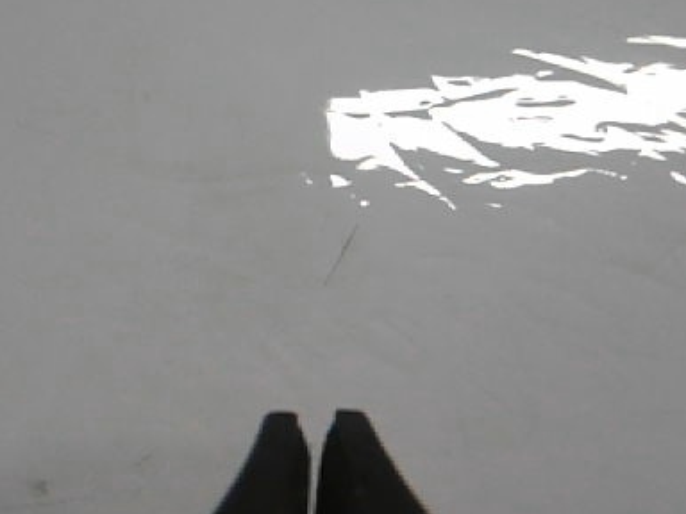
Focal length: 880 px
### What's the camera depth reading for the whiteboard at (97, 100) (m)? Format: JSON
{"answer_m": 0.230}

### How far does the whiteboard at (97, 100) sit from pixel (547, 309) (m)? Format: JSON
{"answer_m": 0.127}

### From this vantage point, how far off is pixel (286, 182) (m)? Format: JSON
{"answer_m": 0.223}

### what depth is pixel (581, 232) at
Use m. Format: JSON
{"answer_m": 0.219}

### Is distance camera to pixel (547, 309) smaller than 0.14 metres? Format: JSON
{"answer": false}

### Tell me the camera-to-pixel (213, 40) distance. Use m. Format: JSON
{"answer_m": 0.237}

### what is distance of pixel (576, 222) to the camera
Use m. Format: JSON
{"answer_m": 0.220}

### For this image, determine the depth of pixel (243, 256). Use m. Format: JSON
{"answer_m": 0.216}

